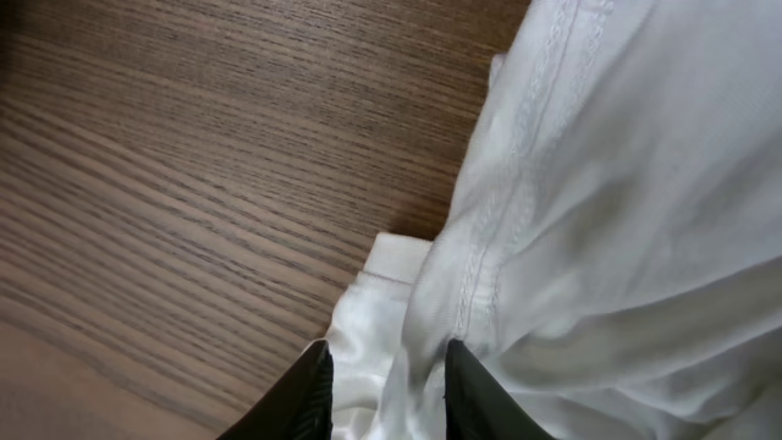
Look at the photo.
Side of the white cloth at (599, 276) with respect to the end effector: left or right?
Right
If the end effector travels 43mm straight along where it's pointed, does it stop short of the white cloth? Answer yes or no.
No
